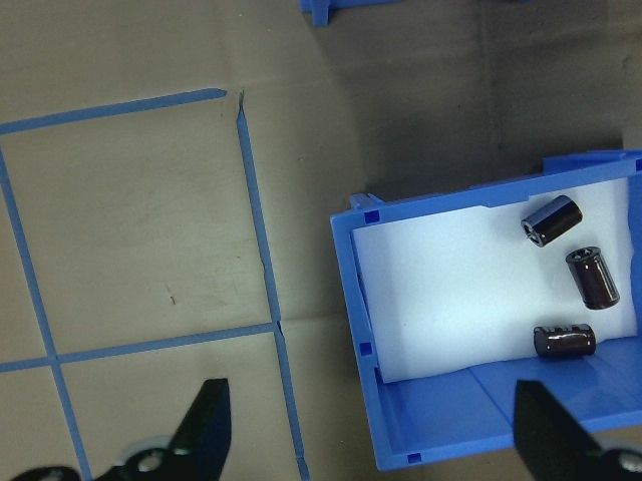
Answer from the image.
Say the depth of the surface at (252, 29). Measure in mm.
About 428 mm from the camera.

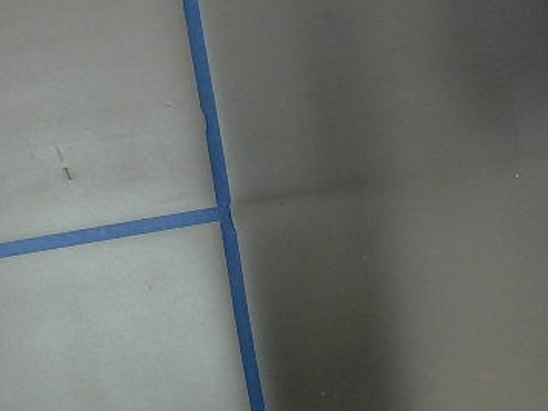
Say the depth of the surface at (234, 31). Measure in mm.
About 466 mm from the camera.

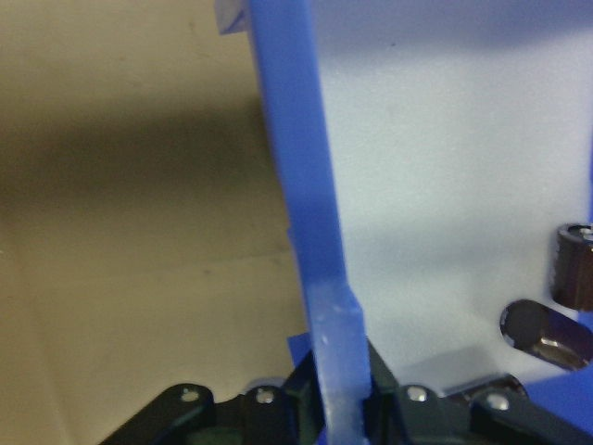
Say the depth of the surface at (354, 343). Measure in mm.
About 115 mm from the camera.

